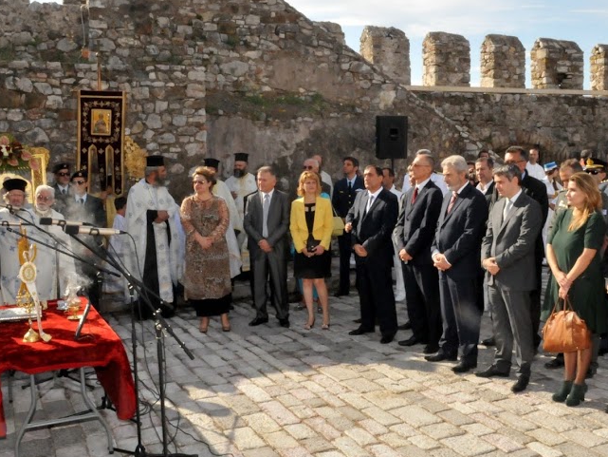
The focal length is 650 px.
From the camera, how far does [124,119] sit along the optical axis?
998 cm

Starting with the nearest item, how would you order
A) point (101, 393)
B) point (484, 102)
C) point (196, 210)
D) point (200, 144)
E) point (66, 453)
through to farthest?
point (66, 453)
point (101, 393)
point (196, 210)
point (200, 144)
point (484, 102)

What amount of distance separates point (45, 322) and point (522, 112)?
12.6 m

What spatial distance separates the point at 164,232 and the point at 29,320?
13.5 ft

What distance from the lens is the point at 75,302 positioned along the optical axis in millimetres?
5518

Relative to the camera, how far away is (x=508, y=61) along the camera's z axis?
16029 mm

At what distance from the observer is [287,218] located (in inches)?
326

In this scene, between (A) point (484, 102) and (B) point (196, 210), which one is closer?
(B) point (196, 210)

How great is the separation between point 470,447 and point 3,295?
4.85 metres

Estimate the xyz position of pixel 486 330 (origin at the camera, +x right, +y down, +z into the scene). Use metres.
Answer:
(2.18, 1.21, 7.86)

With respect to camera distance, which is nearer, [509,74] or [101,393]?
[101,393]

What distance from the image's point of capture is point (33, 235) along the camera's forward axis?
6547 millimetres

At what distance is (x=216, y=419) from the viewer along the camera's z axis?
5318 millimetres

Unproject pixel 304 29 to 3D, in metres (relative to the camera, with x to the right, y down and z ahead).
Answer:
(0.02, -3.53, 11.66)

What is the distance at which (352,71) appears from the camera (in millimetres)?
12055

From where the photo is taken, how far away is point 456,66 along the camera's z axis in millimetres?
15538

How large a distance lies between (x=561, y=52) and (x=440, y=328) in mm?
11982

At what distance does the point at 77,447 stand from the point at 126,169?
19.7 ft

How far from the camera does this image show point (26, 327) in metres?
5.10

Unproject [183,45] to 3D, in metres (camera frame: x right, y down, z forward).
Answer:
(-1.99, -3.03, 10.82)

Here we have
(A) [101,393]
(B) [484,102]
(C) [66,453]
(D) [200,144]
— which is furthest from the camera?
(B) [484,102]

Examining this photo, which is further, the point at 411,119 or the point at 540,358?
the point at 411,119

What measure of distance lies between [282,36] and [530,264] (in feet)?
23.6
